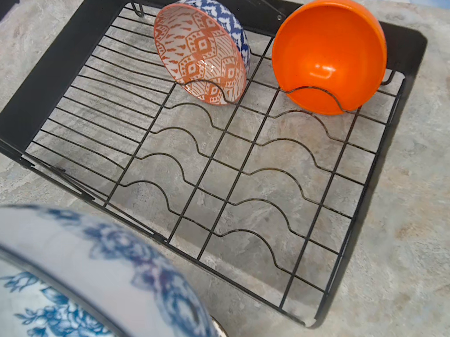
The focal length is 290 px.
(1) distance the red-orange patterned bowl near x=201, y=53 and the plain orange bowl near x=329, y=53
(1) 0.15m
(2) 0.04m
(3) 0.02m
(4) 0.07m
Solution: 1
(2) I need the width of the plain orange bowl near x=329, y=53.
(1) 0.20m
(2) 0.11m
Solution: 2
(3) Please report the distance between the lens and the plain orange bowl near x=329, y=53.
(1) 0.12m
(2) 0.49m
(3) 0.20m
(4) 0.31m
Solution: 4
